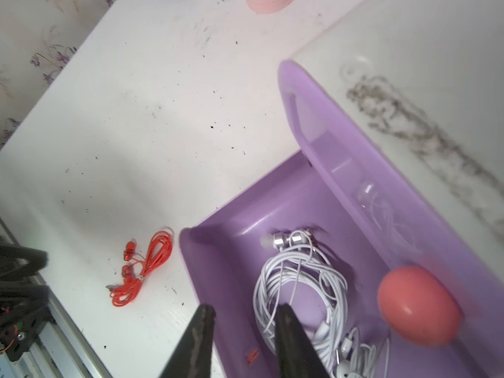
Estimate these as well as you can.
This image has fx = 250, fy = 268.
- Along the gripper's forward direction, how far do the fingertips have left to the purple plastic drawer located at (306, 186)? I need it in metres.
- 0.127 metres.
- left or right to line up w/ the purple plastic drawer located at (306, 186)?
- My answer: right.
